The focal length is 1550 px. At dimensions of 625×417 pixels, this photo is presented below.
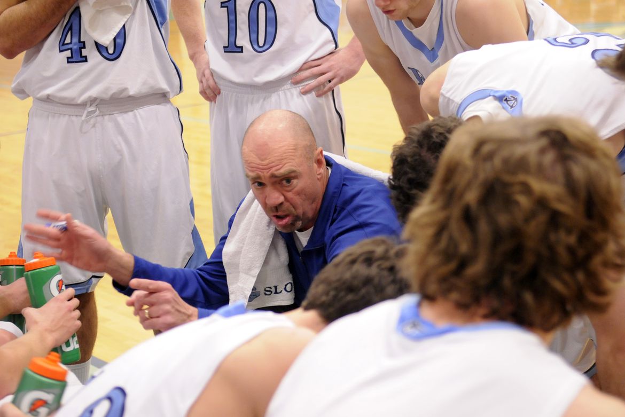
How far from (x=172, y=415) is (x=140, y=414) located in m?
0.05

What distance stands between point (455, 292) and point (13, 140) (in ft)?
39.8

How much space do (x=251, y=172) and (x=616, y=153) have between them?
4.16 feet

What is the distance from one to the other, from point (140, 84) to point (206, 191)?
4.97m

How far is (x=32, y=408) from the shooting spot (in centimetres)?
262

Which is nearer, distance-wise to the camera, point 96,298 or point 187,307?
point 187,307

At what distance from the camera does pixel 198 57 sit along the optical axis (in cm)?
636

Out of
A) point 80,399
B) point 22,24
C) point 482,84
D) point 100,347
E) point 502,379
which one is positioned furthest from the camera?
point 100,347

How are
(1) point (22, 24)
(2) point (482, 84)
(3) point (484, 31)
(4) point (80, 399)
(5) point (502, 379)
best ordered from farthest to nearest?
(1) point (22, 24), (3) point (484, 31), (2) point (482, 84), (4) point (80, 399), (5) point (502, 379)

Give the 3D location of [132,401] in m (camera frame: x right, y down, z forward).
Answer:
(-0.25, 0.27, 2.19)

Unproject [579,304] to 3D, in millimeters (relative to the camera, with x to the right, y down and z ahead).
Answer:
(322, 115, 1869)

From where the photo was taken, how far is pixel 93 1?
5.36m

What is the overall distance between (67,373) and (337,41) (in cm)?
370

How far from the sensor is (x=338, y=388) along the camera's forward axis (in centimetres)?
187

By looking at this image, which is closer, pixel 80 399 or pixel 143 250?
pixel 80 399

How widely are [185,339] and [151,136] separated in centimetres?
347

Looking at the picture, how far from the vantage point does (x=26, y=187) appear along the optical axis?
5645mm

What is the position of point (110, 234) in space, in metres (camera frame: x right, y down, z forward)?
(-1.21, 0.15, 9.26)

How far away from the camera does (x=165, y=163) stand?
569 cm

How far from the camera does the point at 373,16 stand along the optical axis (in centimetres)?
516

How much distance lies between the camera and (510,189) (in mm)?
1758

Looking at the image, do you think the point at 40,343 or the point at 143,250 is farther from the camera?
the point at 143,250

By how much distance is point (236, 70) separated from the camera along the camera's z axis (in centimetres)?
592
